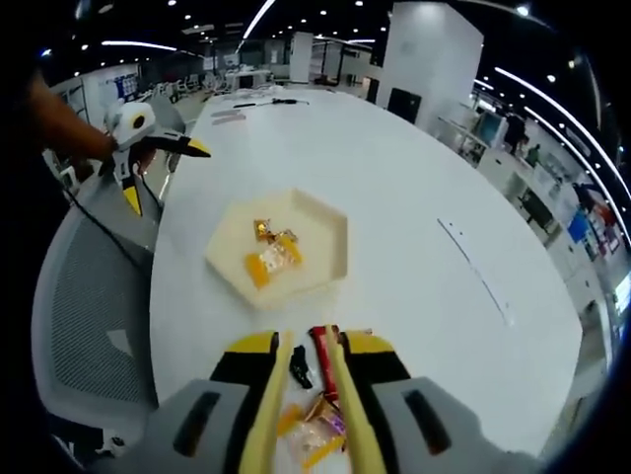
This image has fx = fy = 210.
### How far does pixel (412, 171) lie from the point of view of this shot, in inches? Roughly is fine.
About 22 in.

### Would the hexagonal tray at (330, 258) be farther from the viewpoint than pixel (312, 164)? Write 1 for yes and 0 for no.
0

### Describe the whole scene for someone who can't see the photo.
A gripper with yellow and dark fingers reaches over a long white surface in a large indoor workspace, with some wrapped items between or below its fingers. A pale six-sided tray ahead of it holds a few more wrapped pieces, and another gripper with yellow tips is visible on the left. Chairs, shelves and ceiling lights fill the background.

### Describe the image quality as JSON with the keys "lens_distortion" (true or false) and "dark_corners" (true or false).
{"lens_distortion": true, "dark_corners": true}

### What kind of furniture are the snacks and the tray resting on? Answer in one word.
Table

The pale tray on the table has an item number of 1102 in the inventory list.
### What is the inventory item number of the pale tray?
The pale tray's inventory item number is 1102.

